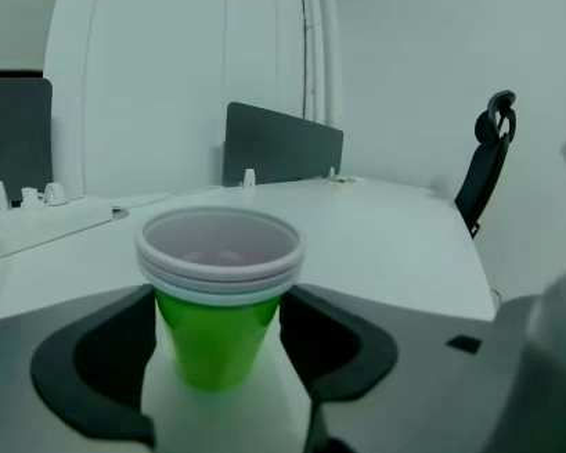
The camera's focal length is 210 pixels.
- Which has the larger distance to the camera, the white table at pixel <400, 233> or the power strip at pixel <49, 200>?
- The white table
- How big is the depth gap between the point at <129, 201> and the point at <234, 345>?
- 27.2 cm
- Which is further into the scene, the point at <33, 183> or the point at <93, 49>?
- The point at <93, 49>
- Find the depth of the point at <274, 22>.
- 67.9 cm
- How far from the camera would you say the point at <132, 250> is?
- 20.2 cm
